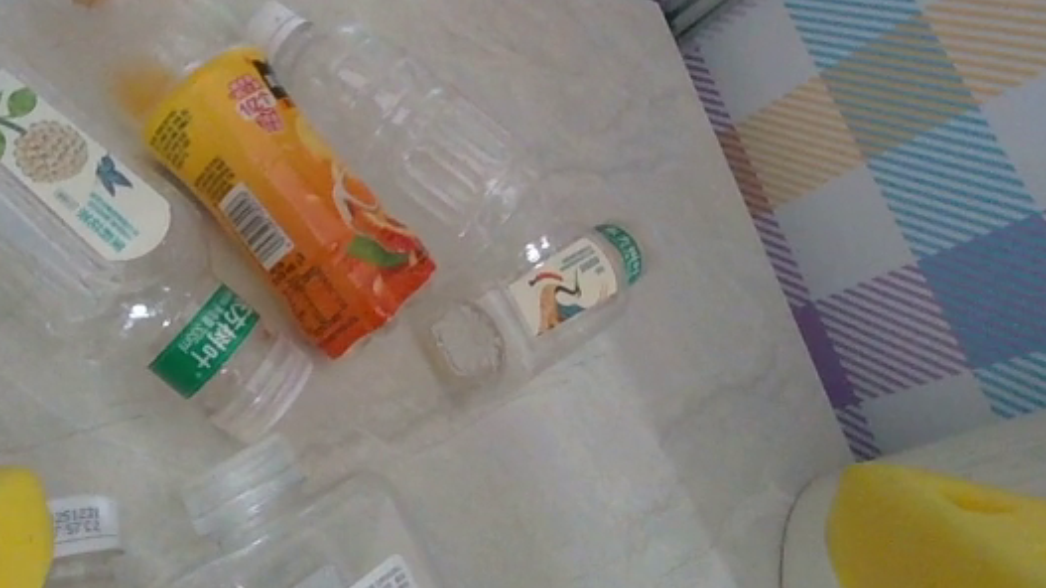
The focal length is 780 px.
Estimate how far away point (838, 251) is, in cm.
64.9
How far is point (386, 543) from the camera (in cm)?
26.8
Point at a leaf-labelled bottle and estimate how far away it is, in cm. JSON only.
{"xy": [64, 211], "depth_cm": 24.7}
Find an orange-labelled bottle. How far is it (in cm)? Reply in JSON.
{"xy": [284, 211], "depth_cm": 30.5}
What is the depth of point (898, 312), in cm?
61.1
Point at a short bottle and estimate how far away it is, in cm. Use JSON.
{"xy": [542, 302], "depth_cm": 35.6}
